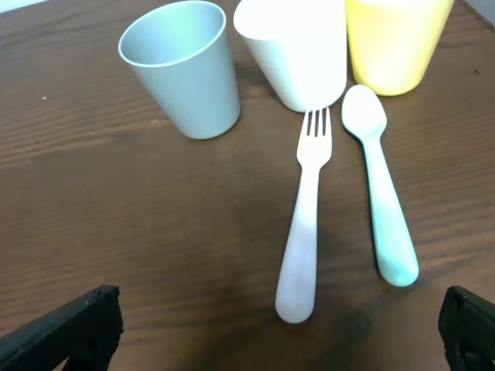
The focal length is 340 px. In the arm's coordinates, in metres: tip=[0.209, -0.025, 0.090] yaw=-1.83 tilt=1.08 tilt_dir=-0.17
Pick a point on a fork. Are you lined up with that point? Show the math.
Fork: at (297, 282)
Where the gripper would land if lowered straight down: (301, 359)
Offset right in the image ≈ -0.001 m
Offset up in the image ≈ 0.038 m
Image right, in the arm's axes = (cos(yaw), sin(yaw)) = (cos(-1.83), sin(-1.83)) = (-0.256, -0.967)
Image up, in the arm's axes = (-sin(yaw), cos(yaw)) = (0.967, -0.256)
Move = offset right × image right + offset up × image up = -0.001 × (-0.256, -0.967) + 0.038 × (0.967, -0.256) = (0.037, -0.009) m
Goal = tip + move = (0.209, -0.025) + (0.037, -0.009) = (0.246, -0.034) m
Distance to move = √(0.037² + (-0.009)²) = 0.038 m
Lined up (within 0.02 m)? 0.038 ≥ 0.02, so no
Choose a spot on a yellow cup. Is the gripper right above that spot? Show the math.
Yellow cup: at (393, 26)
Where the gripper would land if lowered straight down: (301, 359)
Offset right in the image ≈ 0.072 m
Offset up in the image ≈ 0.185 m
Image right, in the arm's axes = (cos(yaw), sin(yaw)) = (cos(-1.83), sin(-1.83)) = (-0.256, -0.967)
Image up, in the arm's axes = (-sin(yaw), cos(yaw)) = (0.967, -0.256)
Move = offset right × image right + offset up × image up = 0.072 × (-0.256, -0.967) + 0.185 × (0.967, -0.256) = (0.160, -0.117) m
Goal = tip + move = (0.209, -0.025) + (0.160, -0.117) = (0.369, -0.142) m
Distance to move = √(0.160² + (-0.117)²) = 0.198 m
Lined up (within 0.02 m)? 0.198 ≥ 0.02, so no
